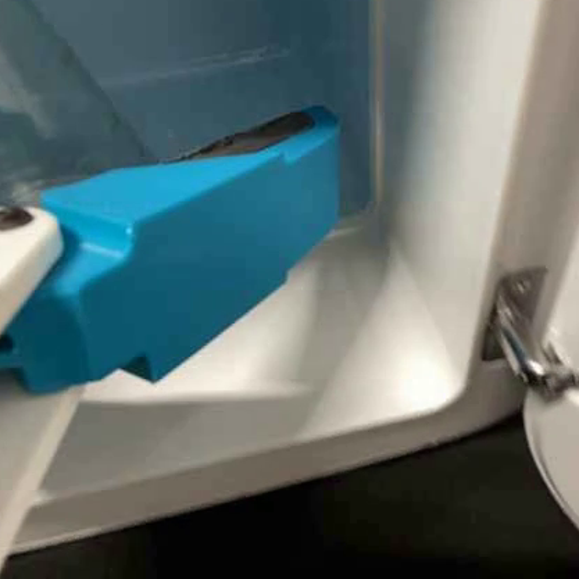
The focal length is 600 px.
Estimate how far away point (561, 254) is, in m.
0.127
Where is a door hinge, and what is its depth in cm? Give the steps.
Pixel: (510, 342)
Edges: (504, 276), (537, 392)
Size in pixels = sqrt((537 - 504)**2 + (392 - 276)**2) = 121 px
True size ~ 2.8 cm
Depth = focal length * true size / size in pixels = 600 * 2.8 / 121 = 13.9 cm
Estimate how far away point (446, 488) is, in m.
0.179
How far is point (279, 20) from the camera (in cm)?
29.6
